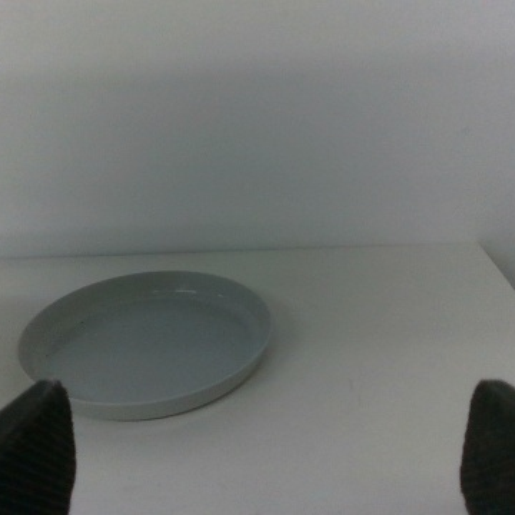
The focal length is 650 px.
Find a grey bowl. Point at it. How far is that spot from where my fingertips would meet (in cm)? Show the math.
Where the fingertips would meet: pixel (270, 428), depth ≈ 11.9 cm
Grey bowl: pixel (150, 344), depth ≈ 49.2 cm
Ahead = object depth − fingertip depth = 49.2 − 11.9 = 37.3 cm
Right of the fingertips ≈ -7.1 cm
Down from the fingertips ≈ 3.5 cm
Straight-line distance = √(ahead² + right² + down²) = √(37.3² + (-7.1)² + 3.5²) = 38.1 cm
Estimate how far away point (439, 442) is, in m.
0.39
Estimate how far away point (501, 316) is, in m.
0.52
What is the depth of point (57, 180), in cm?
64.0
